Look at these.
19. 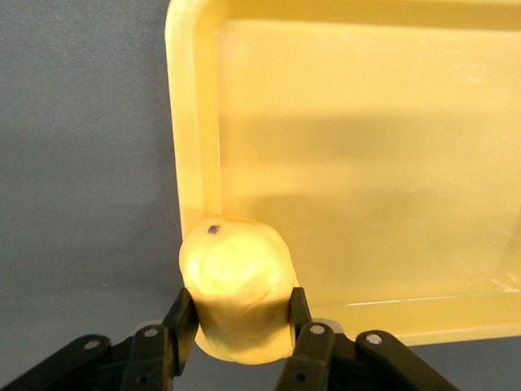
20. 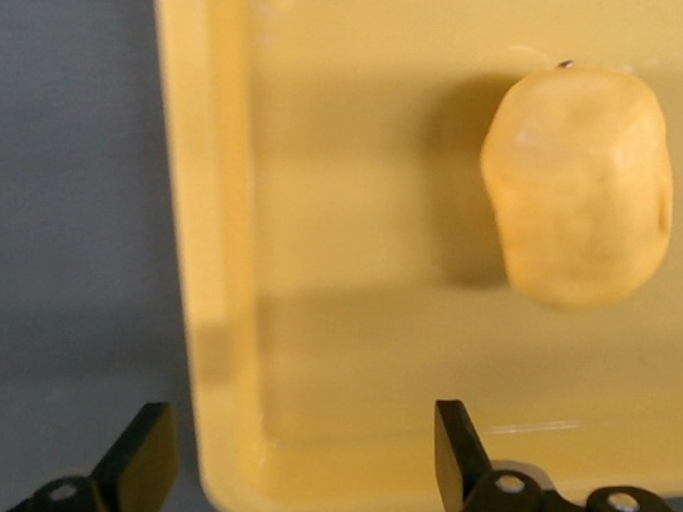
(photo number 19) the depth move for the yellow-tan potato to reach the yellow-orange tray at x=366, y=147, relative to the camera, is farther
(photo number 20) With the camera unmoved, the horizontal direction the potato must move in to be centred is left.
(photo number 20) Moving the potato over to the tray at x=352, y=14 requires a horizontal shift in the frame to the left.
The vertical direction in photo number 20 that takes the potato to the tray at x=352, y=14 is up.
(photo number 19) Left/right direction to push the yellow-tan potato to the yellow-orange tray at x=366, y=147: right.
